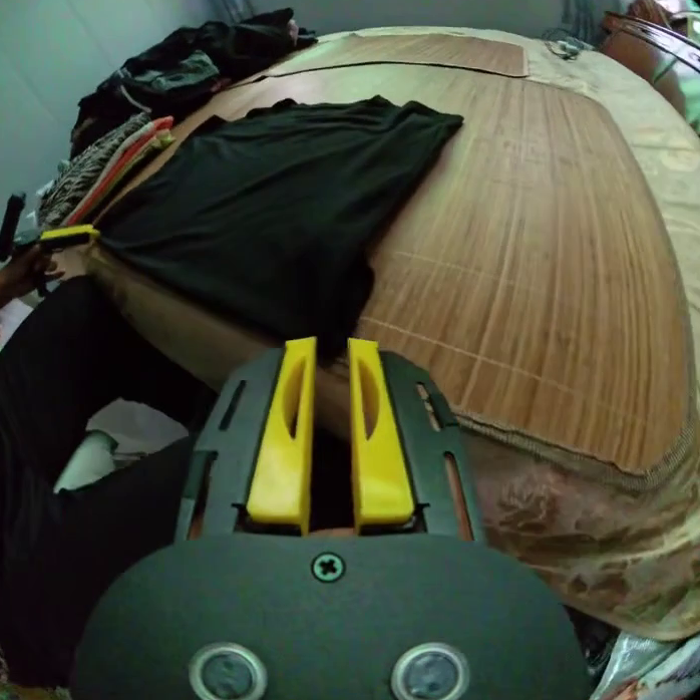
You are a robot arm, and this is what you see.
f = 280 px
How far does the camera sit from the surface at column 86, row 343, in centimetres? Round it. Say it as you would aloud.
Thirty-six centimetres.
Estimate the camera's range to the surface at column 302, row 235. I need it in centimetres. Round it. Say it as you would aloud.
Twenty-five centimetres.
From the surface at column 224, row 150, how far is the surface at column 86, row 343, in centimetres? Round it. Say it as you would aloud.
Forty-two centimetres.
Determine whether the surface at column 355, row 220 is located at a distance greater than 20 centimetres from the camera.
Yes.
